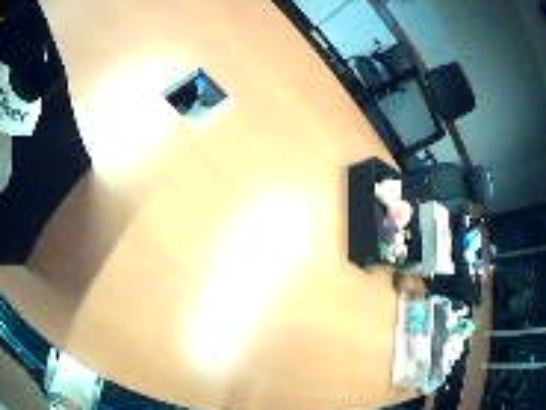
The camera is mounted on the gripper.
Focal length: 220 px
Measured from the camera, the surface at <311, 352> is 0.59 m away.
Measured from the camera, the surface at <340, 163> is 0.86 m away.
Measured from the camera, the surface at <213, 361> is 0.46 m away.
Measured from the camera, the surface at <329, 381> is 0.59 m away.
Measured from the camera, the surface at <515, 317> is 2.38 m away.
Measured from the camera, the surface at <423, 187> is 1.32 m away.
